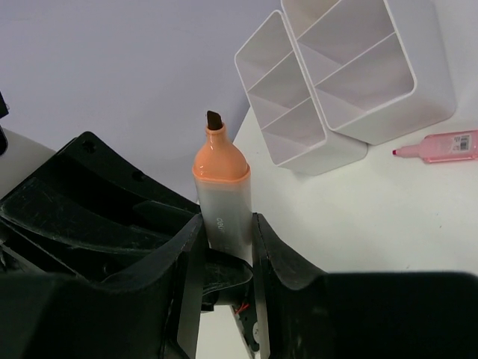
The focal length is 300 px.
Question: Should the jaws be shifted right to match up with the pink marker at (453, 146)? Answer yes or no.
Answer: Yes

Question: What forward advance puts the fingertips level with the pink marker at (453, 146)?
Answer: 10.5 centimetres

